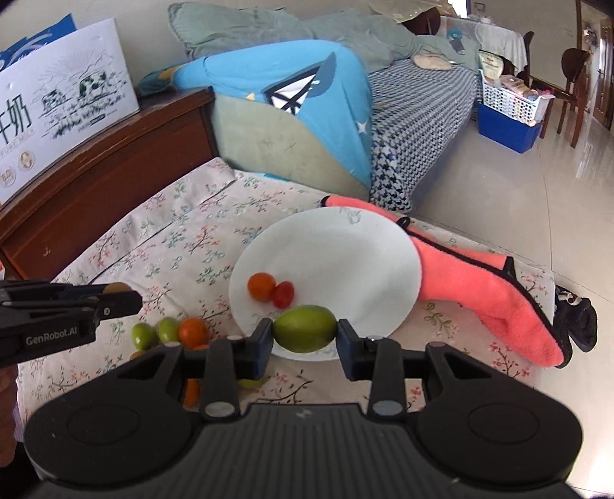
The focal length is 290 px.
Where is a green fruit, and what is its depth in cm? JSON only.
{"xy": [303, 329], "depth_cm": 13.3}
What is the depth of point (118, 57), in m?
0.327
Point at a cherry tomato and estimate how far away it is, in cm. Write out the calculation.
Position in the image: (261, 285)
Edges: (256, 299), (265, 272)
Apparent span = √((265 - 256)² + (299 - 272)²) = 28 px
Real span ≈ 3.0 cm
Depth = focal length × real span / apparent span = 290 × 3.0 / 28 = 31.1 cm
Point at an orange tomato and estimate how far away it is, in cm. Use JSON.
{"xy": [192, 331], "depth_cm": 25.6}
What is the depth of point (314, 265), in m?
0.325
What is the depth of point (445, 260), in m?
0.266
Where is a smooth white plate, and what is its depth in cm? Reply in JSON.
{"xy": [352, 262], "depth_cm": 31.8}
